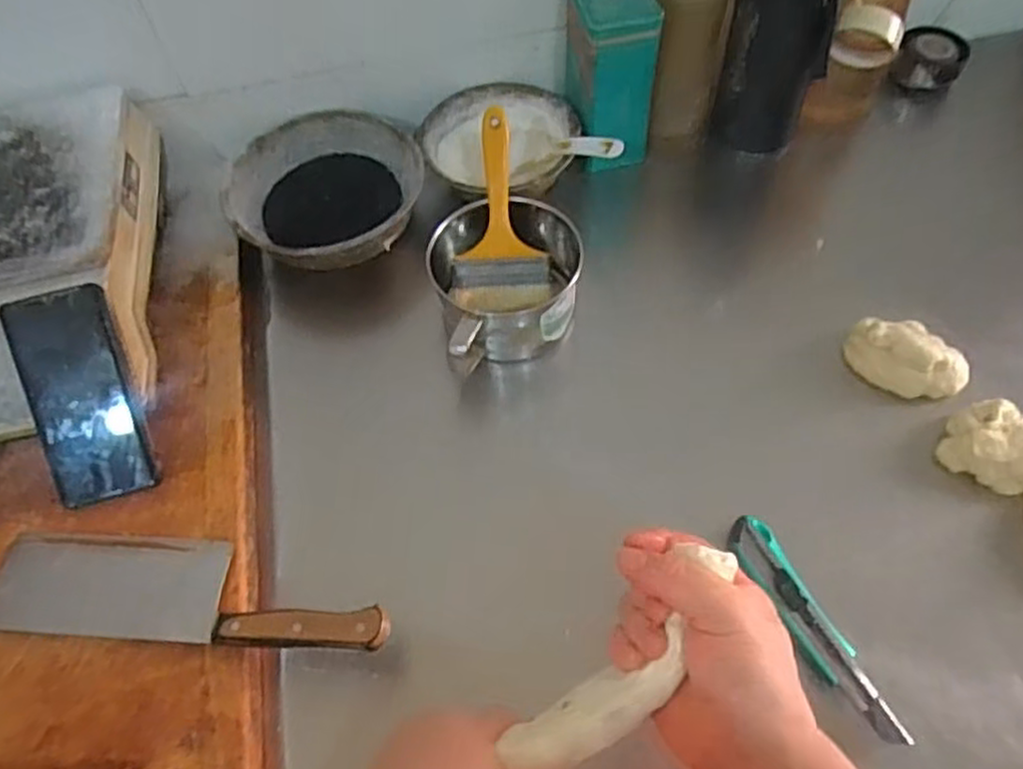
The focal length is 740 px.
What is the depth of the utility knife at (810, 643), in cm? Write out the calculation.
Opposite edges: (736, 520), (891, 744)
Physical size across the view ~ 19.2 cm
Size in the image = sqrt((891 - 736)**2 + (744 - 520)**2) = 272 px
Depth = focal length * physical size / size in the image = 740 * 19.2 / 272 = 52.2 cm
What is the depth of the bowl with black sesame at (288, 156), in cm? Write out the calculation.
Opposite edges: (222, 189), (422, 189)
Physical size across the view ~ 19.8 cm
Size in the image = 422 - 222 = 200 px
Depth = focal length * physical size / size in the image = 740 * 19.8 / 200 = 73.3 cm
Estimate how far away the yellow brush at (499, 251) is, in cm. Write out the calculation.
Opposite edges: (499, 106), (499, 311)
Physical size across the view ~ 18.2 cm
Size in the image = 311 - 106 = 205 px
Depth = focal length * physical size / size in the image = 740 * 18.2 / 205 = 65.7 cm
